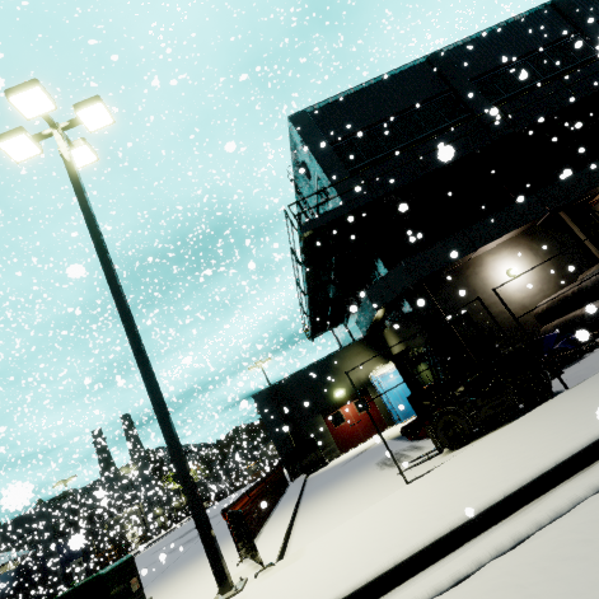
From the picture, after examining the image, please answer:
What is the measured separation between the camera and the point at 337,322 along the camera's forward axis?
31.4 meters

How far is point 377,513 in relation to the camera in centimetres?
621

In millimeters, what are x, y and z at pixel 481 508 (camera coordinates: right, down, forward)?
(1805, 2051, 4152)

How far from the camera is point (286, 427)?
8.32 metres

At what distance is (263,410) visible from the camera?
23.2 metres

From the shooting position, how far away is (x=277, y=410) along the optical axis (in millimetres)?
23228

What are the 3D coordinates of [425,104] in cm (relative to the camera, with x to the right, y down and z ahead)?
(627, -973, 1967)

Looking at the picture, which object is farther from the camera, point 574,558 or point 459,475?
point 459,475

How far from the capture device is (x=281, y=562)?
6459 millimetres

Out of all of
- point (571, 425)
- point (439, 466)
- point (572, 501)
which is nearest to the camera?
point (572, 501)

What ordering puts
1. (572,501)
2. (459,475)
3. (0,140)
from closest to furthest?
(572,501) < (459,475) < (0,140)

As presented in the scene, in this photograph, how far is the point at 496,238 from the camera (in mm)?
15877

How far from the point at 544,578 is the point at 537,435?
2.80 metres

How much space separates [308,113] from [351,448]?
1770cm

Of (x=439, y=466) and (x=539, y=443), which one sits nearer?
(x=539, y=443)

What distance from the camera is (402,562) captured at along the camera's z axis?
13.3 ft

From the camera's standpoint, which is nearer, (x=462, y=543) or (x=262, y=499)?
(x=462, y=543)

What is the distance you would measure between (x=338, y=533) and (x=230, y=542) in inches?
274

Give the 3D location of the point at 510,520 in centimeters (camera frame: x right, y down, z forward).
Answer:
(203, 211, 403)

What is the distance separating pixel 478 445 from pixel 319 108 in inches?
703

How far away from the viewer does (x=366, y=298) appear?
1734 centimetres

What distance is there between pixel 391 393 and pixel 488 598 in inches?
736

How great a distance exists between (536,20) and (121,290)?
2560 centimetres
